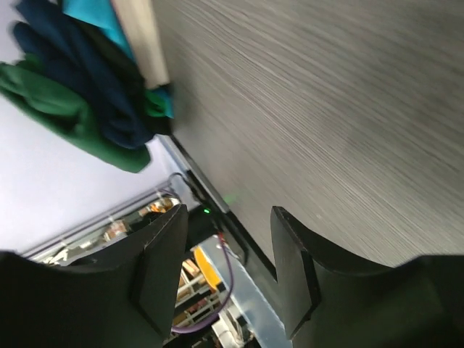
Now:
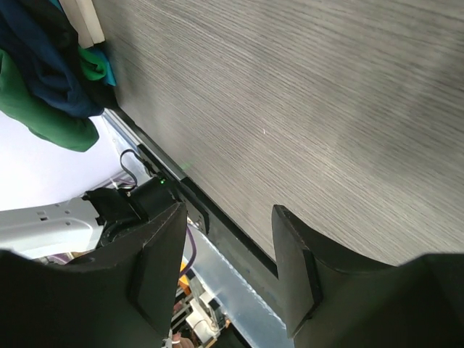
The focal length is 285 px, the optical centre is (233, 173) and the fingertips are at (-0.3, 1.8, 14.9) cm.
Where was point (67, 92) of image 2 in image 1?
[131, 134]
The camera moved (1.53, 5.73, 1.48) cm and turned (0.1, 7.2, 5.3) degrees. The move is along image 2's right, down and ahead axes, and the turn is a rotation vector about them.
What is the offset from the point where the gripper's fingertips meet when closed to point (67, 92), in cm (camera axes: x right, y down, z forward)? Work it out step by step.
Same point in image 1: (131, 134)
Lens distortion: small
Without the rotation = (131, 134) rotated by (-0.1, -7.2, -5.3) degrees = (85, 144)
Parallax in y = 144 − 92 = 52 px
Pixels from centre = 144 − 173 = -29 px
Depth = (focal length × move down − pixels from centre × move ahead) ÷ parallax = (285 × 5.73 − (-29) × 1.48) ÷ 52 = (1633.05 − (-42.92)) ÷ 52 = 1675.97 ÷ 52 = 32.2 cm
Right of the camera ≈ -19.0 cm
Down from the camera ≈ -9.3 cm
Offset = (right, down, depth) − fingertips = (-19.0, -9.3, 32.2) − (-0.3, 1.8, 14.9) = (-18.7, -11.1, 17.3) cm
Between the fingers? no
